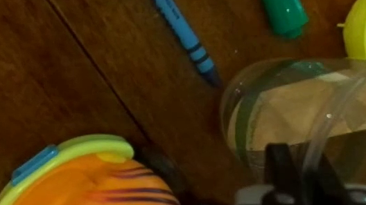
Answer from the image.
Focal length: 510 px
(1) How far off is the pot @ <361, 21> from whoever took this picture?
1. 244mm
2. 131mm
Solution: 1
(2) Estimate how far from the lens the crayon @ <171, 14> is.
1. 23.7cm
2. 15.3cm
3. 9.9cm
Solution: 1
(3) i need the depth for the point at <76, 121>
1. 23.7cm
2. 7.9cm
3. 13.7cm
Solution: 1
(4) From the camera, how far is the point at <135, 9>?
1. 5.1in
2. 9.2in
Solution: 2
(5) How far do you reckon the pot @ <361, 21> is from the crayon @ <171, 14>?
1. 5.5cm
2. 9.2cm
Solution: 2
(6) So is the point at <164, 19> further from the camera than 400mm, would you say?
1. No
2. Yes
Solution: 1
